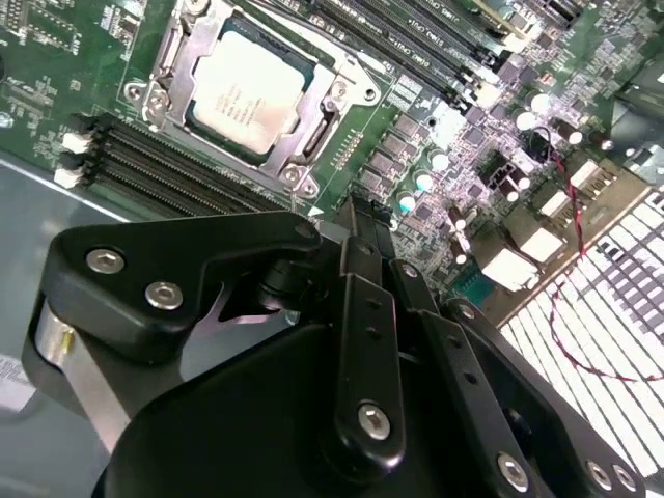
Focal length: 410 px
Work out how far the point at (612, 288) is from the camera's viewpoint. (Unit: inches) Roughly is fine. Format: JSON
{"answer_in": 7}

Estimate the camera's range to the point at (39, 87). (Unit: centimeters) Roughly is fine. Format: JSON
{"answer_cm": 19}

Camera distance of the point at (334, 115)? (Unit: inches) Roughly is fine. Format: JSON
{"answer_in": 7}

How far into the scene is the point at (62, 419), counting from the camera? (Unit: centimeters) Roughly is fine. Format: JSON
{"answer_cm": 14}

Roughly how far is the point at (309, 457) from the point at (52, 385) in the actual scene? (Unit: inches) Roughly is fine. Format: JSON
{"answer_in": 2}

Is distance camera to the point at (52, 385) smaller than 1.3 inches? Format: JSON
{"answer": false}

